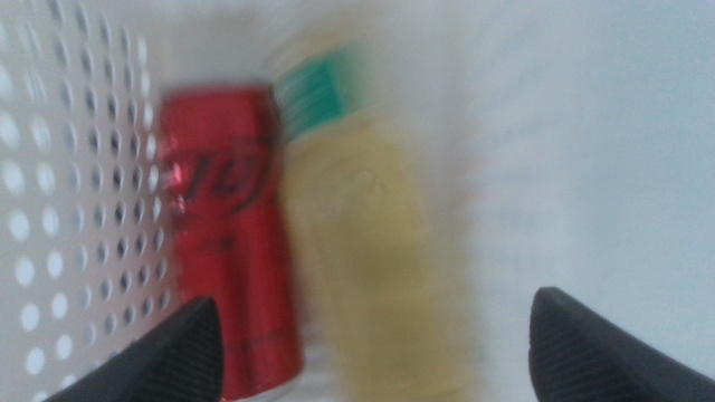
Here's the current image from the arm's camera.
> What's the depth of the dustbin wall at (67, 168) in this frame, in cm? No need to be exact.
21 centimetres
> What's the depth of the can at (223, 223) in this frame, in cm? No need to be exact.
23 centimetres
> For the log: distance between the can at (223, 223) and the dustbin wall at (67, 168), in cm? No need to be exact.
7 centimetres
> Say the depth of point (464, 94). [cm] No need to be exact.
28 centimetres
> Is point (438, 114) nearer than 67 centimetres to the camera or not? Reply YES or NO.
YES
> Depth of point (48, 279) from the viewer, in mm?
193 millimetres
